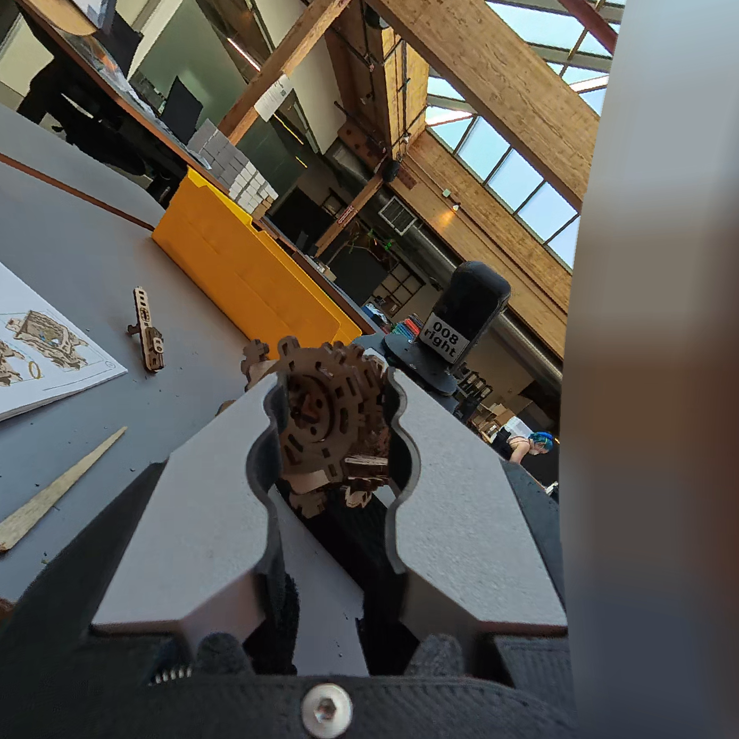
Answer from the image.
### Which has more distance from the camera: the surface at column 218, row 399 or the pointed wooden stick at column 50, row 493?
The surface at column 218, row 399

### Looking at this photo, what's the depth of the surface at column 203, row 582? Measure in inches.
~2.5 inches

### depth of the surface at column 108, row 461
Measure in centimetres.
~20.1 centimetres

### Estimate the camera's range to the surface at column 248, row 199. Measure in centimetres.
~340.3 centimetres

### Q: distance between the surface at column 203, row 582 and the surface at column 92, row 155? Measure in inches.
~124.8 inches

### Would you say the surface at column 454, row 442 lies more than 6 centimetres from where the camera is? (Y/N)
Y

